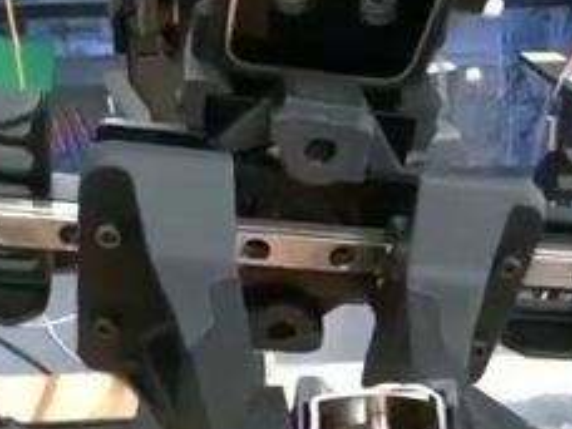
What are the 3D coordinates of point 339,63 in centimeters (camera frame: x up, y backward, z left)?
(3.4, -18.9, -1.2)

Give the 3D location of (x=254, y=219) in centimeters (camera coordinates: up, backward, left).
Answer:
(-0.1, -18.8, 0.7)

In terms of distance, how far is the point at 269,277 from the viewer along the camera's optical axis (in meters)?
0.197

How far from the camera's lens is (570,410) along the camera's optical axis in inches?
29.56

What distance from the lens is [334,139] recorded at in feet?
0.595

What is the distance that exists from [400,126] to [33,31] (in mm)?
3683

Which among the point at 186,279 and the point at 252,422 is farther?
the point at 186,279

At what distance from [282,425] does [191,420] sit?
2.20 inches

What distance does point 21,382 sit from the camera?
0.870 meters

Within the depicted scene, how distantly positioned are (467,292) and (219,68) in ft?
0.255

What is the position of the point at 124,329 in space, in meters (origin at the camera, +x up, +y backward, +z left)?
(-0.025, -0.174, 0.035)

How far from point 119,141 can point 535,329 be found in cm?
11.9

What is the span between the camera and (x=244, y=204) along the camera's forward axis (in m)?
0.187

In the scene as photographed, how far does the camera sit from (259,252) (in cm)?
18.9

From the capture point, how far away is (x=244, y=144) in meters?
0.184

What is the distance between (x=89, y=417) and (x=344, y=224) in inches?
26.70

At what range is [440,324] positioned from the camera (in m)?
0.156

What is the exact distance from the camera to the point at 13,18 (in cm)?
354.0

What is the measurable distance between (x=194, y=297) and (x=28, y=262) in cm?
6.5
